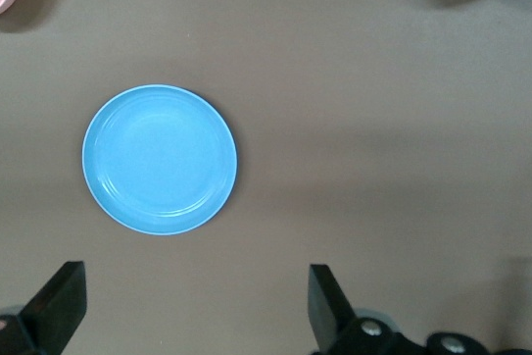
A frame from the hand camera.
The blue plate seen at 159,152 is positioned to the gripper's left.
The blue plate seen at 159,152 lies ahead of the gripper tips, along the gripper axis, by 13.5 inches.
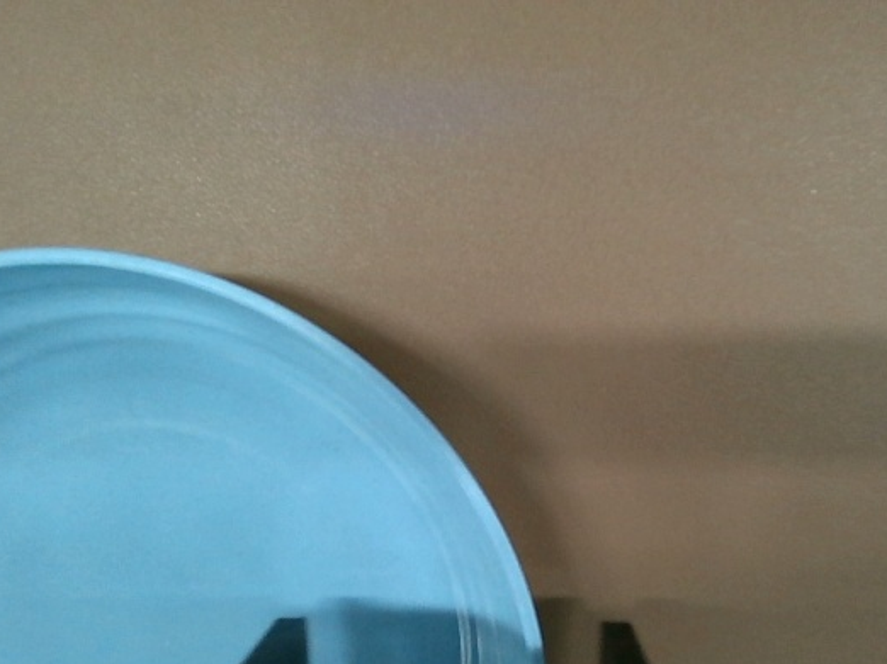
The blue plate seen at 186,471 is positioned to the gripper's left.
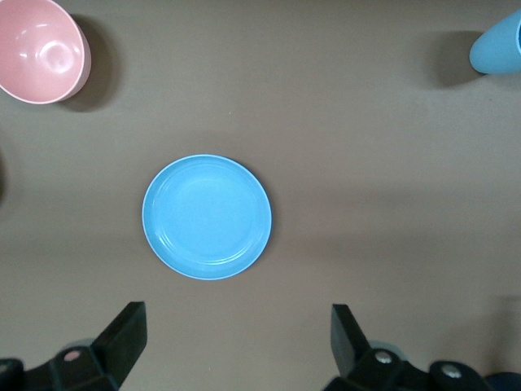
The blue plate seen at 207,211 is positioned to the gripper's left.
